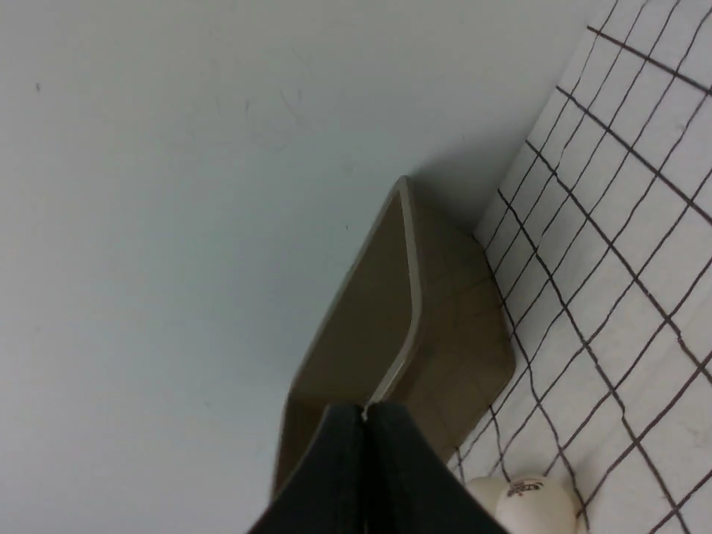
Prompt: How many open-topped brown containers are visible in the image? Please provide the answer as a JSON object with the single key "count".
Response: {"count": 1}

Prompt: Find out if the surface at x=552, y=199 is farther than 25 cm from the camera
Reply YES or NO.
Response: YES

Prompt: depth of the box at x=439, y=318
Response: 42 cm

Prompt: What distance separates the surface at x=213, y=489 from the camera?
Response: 75 cm

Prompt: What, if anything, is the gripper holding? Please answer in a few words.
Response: Nothing visible.

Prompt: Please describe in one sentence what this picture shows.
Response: The picture shows a tilted view of a brown, open container beside a white surface marked with a grid of dark lines, with pale rounded objects and a dark, pointed gripper at the bottom.

Prompt: Depth to the surface at x=437, y=208, please.
Response: 59 cm

